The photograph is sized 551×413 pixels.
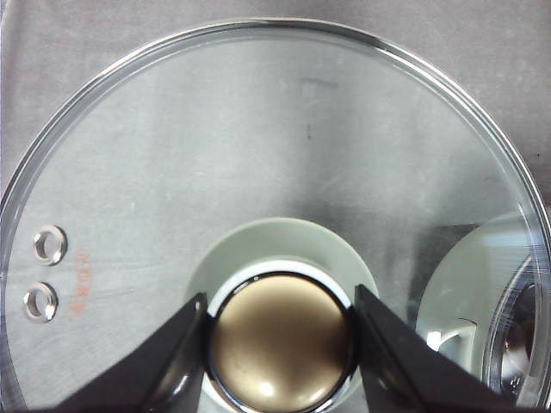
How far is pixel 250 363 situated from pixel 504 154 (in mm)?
135

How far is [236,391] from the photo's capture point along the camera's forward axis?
4.24 inches

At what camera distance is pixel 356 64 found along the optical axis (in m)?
0.415

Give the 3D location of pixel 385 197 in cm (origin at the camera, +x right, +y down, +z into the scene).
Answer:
(10.0, -0.9, 39.8)

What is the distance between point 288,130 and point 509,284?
24.1 cm

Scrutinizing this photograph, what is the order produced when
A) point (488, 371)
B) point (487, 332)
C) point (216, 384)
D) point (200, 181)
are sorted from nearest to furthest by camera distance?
1. point (216, 384)
2. point (488, 371)
3. point (487, 332)
4. point (200, 181)

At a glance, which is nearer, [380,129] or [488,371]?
[488,371]

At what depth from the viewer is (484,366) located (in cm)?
25.7

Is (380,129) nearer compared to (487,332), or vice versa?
(487,332)

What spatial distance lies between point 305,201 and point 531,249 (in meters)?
0.242

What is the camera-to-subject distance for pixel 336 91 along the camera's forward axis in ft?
1.350

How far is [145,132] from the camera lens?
403 mm

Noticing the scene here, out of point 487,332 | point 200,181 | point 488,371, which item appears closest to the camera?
point 488,371

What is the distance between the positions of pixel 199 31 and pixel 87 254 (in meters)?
0.302

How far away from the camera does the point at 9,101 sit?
1.326ft

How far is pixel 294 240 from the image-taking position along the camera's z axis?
126 millimetres

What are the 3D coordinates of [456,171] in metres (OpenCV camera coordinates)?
(0.174, -0.035, 0.401)

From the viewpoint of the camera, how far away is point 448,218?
15.59 inches

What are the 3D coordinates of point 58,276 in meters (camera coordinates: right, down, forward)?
(-0.223, 0.069, 0.384)

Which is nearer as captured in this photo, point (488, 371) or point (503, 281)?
point (488, 371)

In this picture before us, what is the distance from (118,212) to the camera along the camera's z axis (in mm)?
393

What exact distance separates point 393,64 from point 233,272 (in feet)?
0.368

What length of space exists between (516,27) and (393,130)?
0.176 meters
